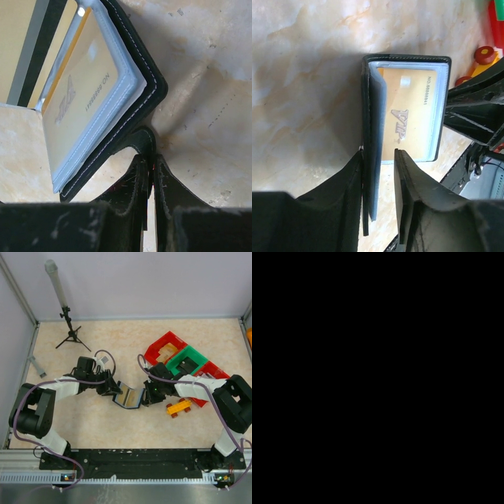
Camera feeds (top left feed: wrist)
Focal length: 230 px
Query: So how far away from us is the black cover seen at (144, 100) in this picture?
Result: It's 8.7cm away.
Query: How far apart, point to point, are the black cover seen at (144, 100) and the spot at pixel (49, 84)?
Result: It's about 8.8cm.
Query: Can you tell me which is farther away, the spot at pixel (16, 122) or the spot at pixel (75, 91)?
Result: The spot at pixel (16, 122) is further away.
Query: Which is at less depth: the spot at pixel (122, 129) or the spot at pixel (49, 84)?
Result: The spot at pixel (122, 129), it seems.
Query: How far off is the spot at pixel (124, 19) from whoever took this picture?
Result: The camera is 10.7cm from the spot at pixel (124, 19).
Query: How far into the scene is the spot at pixel (53, 148), counting from the camera?
Result: That's 13.9cm.
